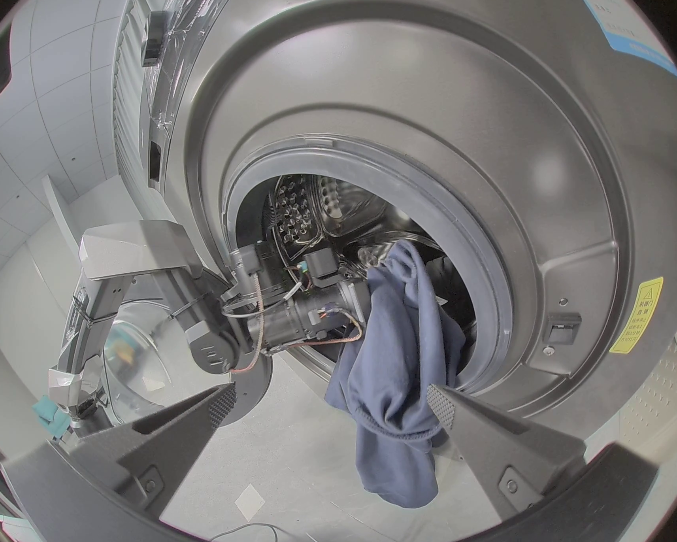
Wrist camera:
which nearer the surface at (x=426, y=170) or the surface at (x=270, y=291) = the surface at (x=426, y=170)
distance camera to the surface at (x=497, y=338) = 112 mm
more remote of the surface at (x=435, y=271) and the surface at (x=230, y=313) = the surface at (x=435, y=271)
